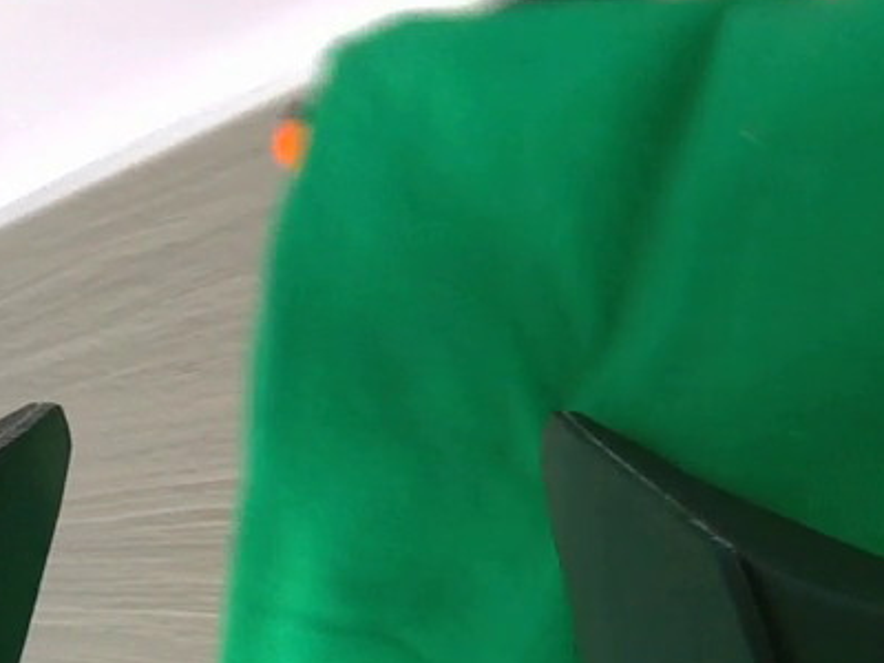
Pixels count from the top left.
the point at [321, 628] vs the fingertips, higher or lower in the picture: lower
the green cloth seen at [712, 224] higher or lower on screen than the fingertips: higher
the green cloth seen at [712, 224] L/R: right
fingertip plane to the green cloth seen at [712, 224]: 17 millimeters
